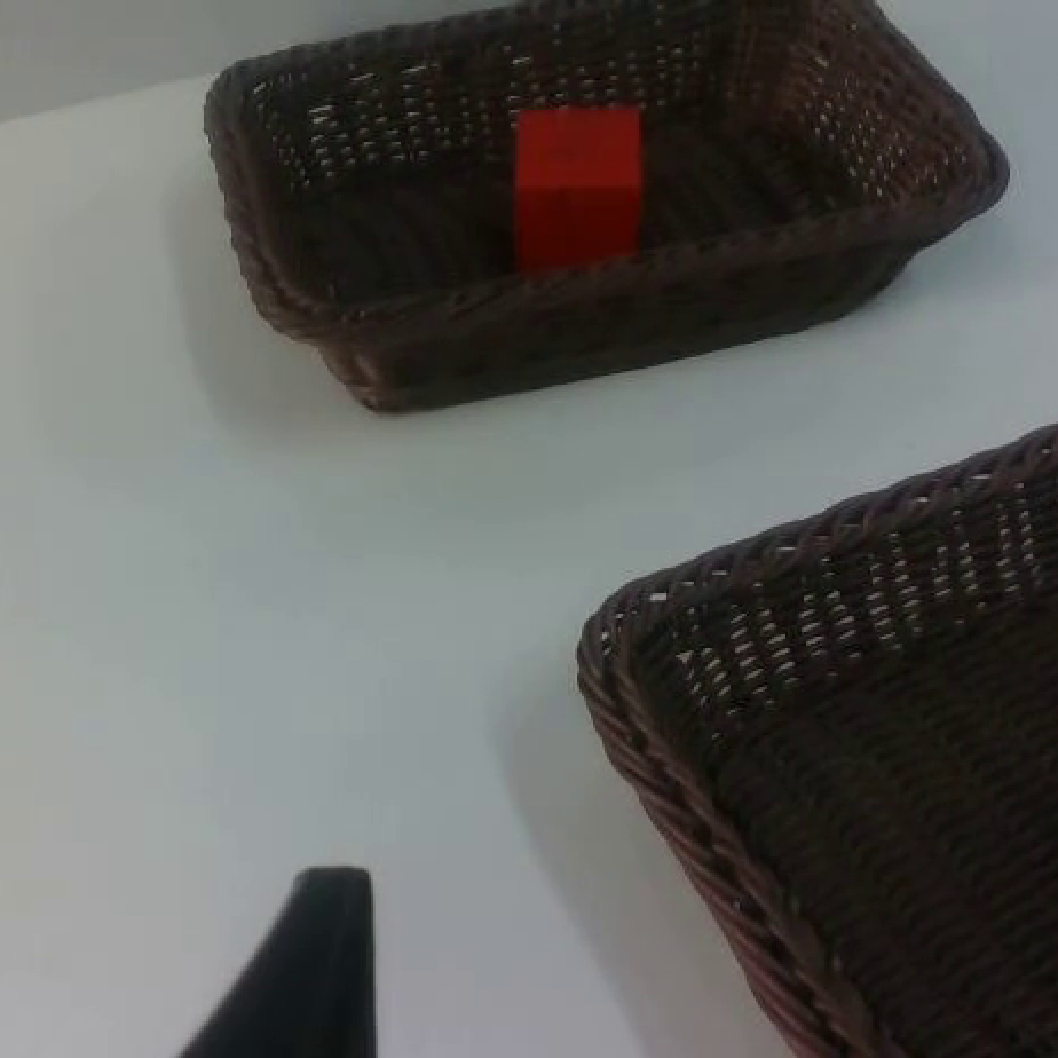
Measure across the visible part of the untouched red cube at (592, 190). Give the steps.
Physical size ≈ 4.8 cm
Edge pixels: (516, 190), (642, 190)
Size in the image = 642 - 516 = 126 px
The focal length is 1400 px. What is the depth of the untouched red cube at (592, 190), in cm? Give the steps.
Depth = focal length * physical size / size in the image = 1400 * 4.8 / 126 = 53.3 cm
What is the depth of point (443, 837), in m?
0.443
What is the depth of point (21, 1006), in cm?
41.6
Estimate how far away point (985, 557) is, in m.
0.452
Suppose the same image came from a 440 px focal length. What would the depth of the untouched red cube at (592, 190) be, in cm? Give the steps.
Depth = focal length * physical size / size in the image = 440 * 4.8 / 126 = 16.8 cm
